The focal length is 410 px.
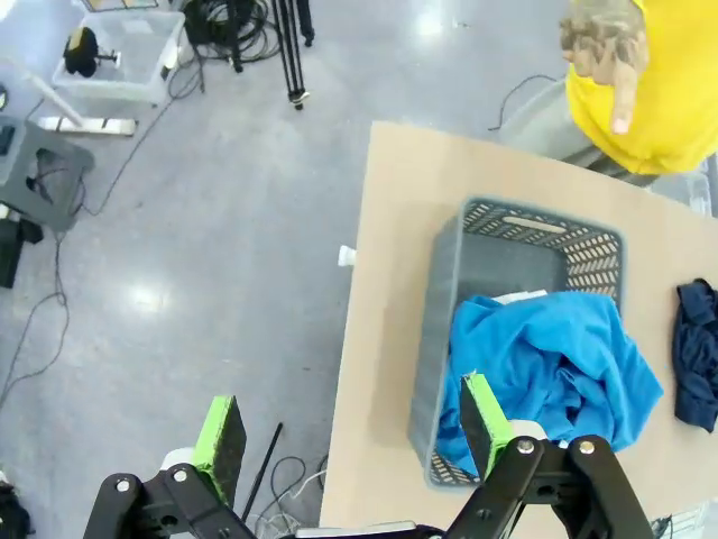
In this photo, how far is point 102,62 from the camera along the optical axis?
1.35 meters

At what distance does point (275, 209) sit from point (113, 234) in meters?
0.63

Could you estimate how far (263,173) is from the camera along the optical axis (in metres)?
1.38

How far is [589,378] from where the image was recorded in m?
0.34

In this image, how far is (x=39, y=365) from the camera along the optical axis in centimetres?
124.4

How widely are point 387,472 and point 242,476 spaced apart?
3.375 feet

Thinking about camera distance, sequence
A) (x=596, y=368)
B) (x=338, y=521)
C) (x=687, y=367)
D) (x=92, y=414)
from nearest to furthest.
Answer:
1. (x=596, y=368)
2. (x=338, y=521)
3. (x=687, y=367)
4. (x=92, y=414)

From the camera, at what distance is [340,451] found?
1.574 feet

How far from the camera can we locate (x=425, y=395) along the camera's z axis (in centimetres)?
42.4

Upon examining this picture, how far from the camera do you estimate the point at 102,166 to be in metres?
1.34

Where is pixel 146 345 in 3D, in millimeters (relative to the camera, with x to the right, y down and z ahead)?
(-749, 251, 1297)

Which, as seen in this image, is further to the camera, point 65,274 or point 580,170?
point 65,274

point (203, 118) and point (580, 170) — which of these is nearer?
point (580, 170)

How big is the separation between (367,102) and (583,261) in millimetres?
1175

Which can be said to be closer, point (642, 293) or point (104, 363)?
point (642, 293)

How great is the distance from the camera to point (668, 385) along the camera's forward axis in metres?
0.54

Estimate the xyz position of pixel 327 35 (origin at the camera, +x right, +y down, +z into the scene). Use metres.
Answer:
(-0.124, -0.973, 1.458)

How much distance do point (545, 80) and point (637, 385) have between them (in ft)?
5.36

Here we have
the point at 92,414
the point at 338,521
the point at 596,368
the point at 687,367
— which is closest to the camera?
the point at 596,368

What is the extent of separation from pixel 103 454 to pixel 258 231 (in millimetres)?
1058

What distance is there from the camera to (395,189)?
0.52 metres

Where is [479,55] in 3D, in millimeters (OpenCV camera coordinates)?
(523, -938, 1516)

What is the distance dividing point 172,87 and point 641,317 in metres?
1.67
